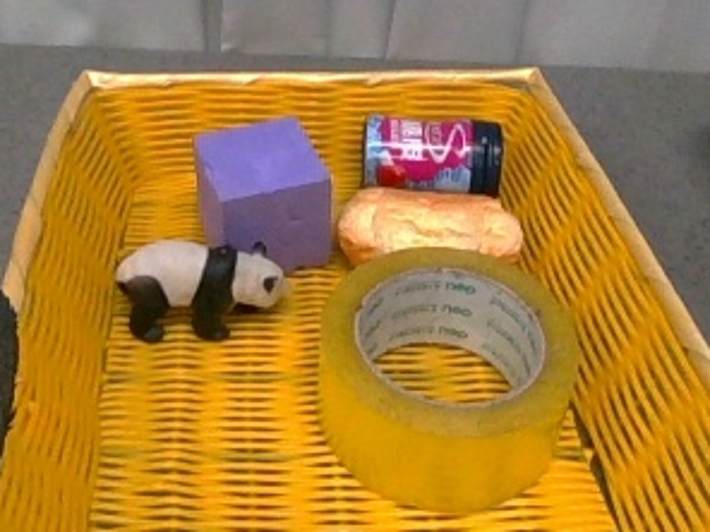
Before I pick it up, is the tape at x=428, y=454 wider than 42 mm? Yep.
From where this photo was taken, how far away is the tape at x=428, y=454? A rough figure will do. 372 mm.
